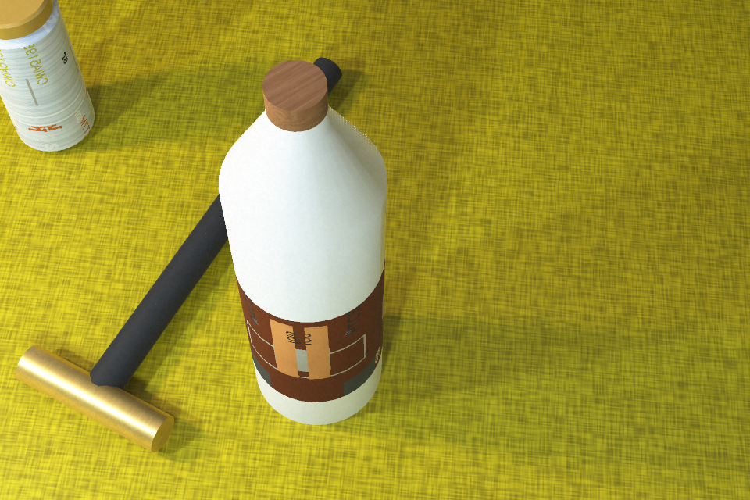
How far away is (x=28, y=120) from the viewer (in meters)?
0.840

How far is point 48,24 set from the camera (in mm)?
777

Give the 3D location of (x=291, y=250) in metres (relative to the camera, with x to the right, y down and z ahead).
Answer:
(-0.042, 0.000, 0.566)

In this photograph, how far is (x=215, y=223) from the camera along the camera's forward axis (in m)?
0.818

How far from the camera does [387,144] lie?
0.886 m

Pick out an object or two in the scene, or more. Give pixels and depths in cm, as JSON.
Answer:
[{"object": "hammer", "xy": [137, 337], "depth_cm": 77.2}]

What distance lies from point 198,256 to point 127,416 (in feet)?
0.421

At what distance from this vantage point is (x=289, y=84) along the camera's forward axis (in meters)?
0.521

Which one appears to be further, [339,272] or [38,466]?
[38,466]

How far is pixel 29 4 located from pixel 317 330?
31.6 centimetres

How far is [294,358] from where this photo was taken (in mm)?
678

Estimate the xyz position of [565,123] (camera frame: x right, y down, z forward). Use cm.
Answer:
(15.1, -10.0, 89.7)

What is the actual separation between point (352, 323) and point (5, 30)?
0.320 m

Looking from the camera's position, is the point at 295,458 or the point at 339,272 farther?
the point at 295,458

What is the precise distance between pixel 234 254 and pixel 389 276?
231mm

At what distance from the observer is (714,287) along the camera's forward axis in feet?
2.700

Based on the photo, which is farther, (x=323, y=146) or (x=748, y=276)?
(x=748, y=276)

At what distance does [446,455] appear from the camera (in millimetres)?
757
